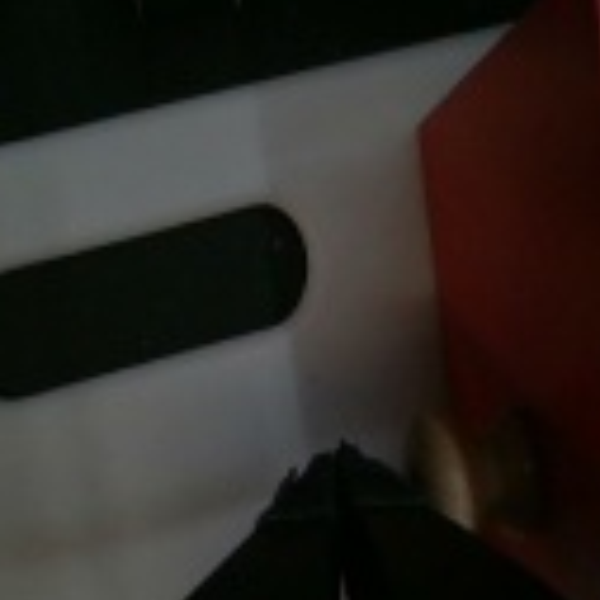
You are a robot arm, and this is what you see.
The estimated depth of the drawer located at [550, 276] from the camera is 12.3cm.
Looking through the camera, the spot at [271, 257] is about 18.7cm away.
The camera sees the spot at [323, 422] at a depth of 18.7cm.
The photo places the spot at [214, 389] at a depth of 18.4cm.
Between the spot at [531, 30] and the spot at [219, 318], the one closer to the camera is the spot at [531, 30].
The distance from the spot at [531, 30] to the drawer located at [550, 276] is 2.9cm.
In camera coordinates, the spot at [318, 54] has a depth of 19.2cm.
The camera sees the spot at [30, 479] at a depth of 17.8cm.
